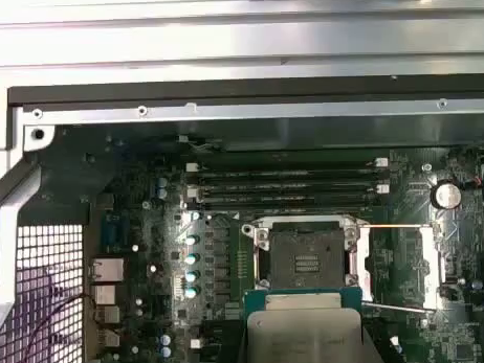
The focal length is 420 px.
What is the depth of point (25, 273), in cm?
23.3
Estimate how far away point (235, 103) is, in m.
0.19
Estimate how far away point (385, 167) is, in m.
0.33
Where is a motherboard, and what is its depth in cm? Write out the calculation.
Position in the image: (204, 225)
Endpoints: (91, 262), (482, 266)
Apparent size = √((482 - 91)² + (266 - 262)²) = 391 px
Real size ≈ 30.0 cm
Depth = focal length × real size / apparent size = 420 × 30.0 / 391 = 32.2 cm
